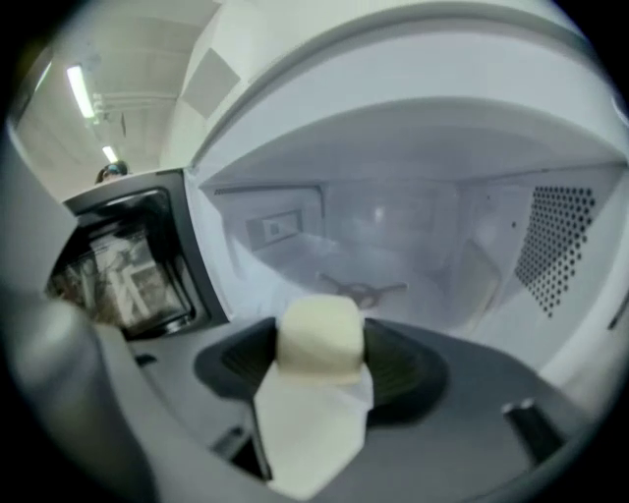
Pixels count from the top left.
Question: Along the viewing direction, how far away is the surface at (274, 257)? Reply in plain English.
Answer: Estimated at 26 cm.

Question: Please give distance of the surface at (244, 310) from the surface at (186, 272). Reply in plain English.
Answer: The distance is about 10 cm.

Question: need distance the surface at (354, 334) to the surface at (243, 273)
Reply in plain English.
Answer: It's about 18 cm.

